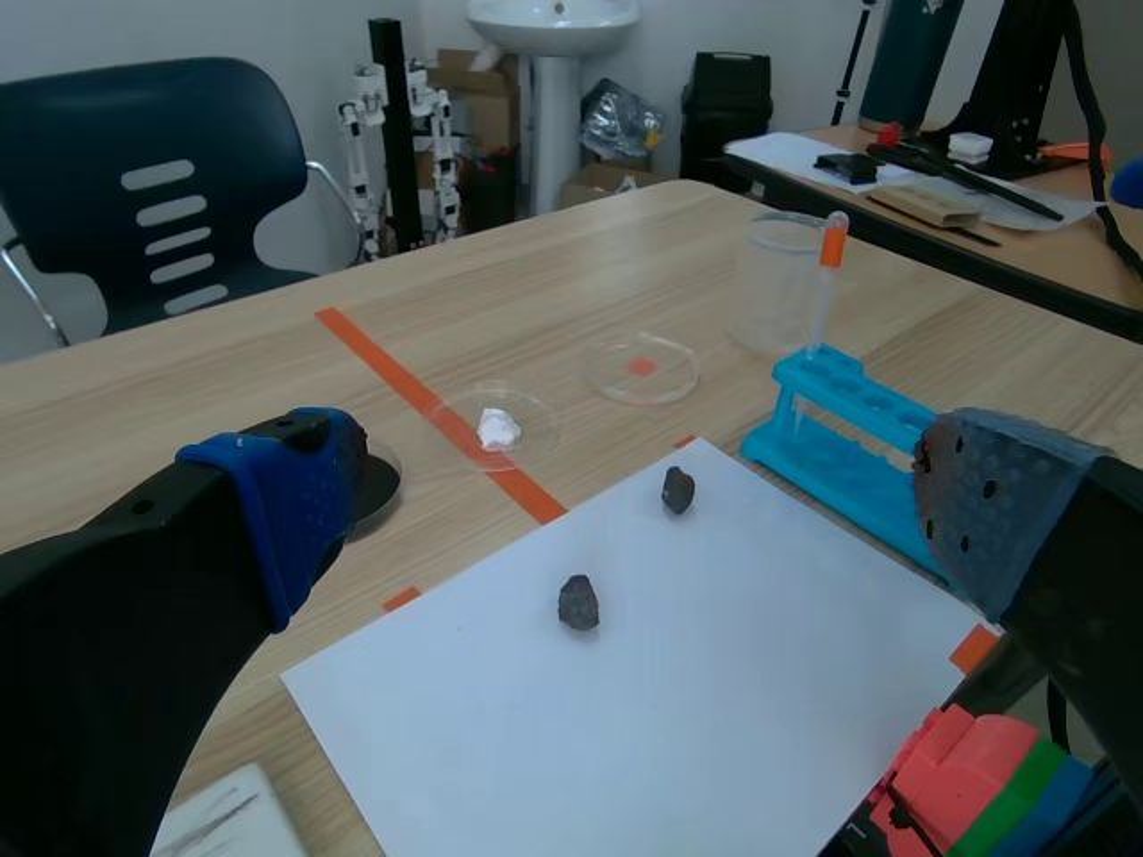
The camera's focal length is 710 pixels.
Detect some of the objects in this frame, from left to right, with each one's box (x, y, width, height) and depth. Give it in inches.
1. dark blue chair: [0, 59, 357, 286]; 41.8 in
2. white paper sheet: [284, 441, 693, 416]; 13.7 in
3. clear petri dish: [425, 380, 134, 91]; 19.4 in
4. cardboard box: [429, 50, 91, 105]; 79.7 in
5. white crumpled piece: [477, 407, 44, 45]; 18.5 in
6. cardboard box: [557, 164, 118, 45]; 85.9 in
7. dark gray rock: [557, 575, 43, 55]; 13.9 in
8. silver plastic bag: [580, 79, 86, 80]; 85.3 in
9. clear petri dish: [582, 332, 116, 73]; 22.0 in
10. dark gray rock: [663, 466, 32, 48]; 16.7 in
11. black case: [680, 52, 93, 141]; 87.3 in
12. white paper sheet: [725, 132, 191, 63]; 43.4 in
13. clear plastic beaker: [729, 212, 103, 142]; 21.7 in
14. blue test tube rack: [741, 345, 202, 233]; 17.1 in
15. test tube: [809, 211, 41, 148]; 15.4 in
16. white paper sheet: [914, 177, 183, 53]; 36.3 in

